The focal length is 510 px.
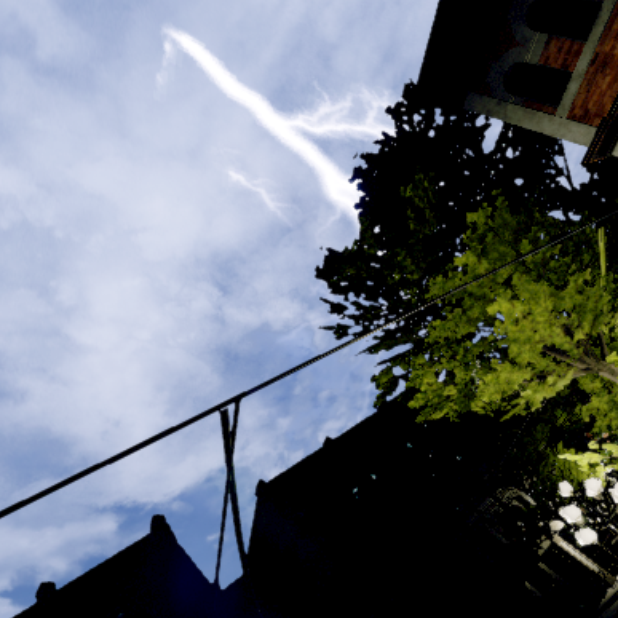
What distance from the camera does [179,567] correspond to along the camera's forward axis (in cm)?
2058

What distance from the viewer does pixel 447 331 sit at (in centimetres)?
991

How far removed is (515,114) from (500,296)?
133 inches

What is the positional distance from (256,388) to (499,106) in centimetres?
898

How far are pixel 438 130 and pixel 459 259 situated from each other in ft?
43.7

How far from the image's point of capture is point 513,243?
922 cm

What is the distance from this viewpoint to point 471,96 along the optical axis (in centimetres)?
1022

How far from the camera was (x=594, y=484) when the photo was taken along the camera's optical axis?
8201 mm

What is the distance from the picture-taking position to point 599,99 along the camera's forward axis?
353 inches

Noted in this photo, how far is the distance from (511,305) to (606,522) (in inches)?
148

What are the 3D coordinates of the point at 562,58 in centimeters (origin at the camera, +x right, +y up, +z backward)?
(415, 408, -919)

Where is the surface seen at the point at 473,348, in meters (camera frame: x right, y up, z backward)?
(3.12, -0.84, -10.04)

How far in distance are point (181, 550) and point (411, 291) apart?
56.1 feet

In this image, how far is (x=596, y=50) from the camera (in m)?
8.84

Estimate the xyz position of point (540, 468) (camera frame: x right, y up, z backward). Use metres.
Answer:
(9.73, -6.92, -21.89)

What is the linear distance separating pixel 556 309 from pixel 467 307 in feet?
4.77

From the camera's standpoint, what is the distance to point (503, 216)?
9.84 metres

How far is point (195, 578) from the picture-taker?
799 inches
